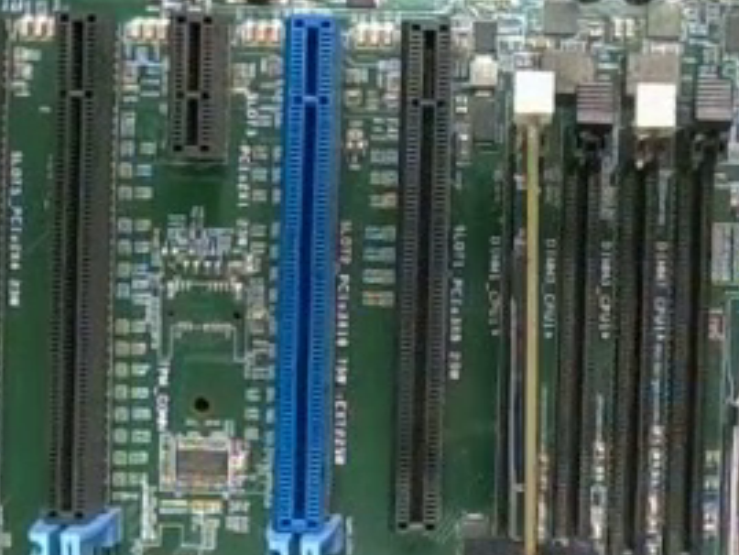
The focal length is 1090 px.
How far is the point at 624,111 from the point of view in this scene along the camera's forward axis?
0.625 ft

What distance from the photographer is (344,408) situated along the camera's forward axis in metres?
0.20

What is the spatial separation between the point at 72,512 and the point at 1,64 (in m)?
0.08

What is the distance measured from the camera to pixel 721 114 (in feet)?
0.57

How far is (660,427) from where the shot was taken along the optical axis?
0.634 feet

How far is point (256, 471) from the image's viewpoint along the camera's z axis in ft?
0.66

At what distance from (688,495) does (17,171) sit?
0.14 m

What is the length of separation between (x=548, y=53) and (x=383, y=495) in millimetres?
85

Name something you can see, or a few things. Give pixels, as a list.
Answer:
- ram (531,339)

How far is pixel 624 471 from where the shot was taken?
0.19 meters

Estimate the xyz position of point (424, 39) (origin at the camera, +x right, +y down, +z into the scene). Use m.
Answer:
(0.010, -0.042, 0.189)

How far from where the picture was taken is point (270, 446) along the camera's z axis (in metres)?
0.20

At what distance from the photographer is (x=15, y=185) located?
203 mm

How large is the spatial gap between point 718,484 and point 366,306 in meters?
0.07

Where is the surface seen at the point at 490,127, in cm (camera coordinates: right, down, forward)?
(2.2, -2.7, 19.3)
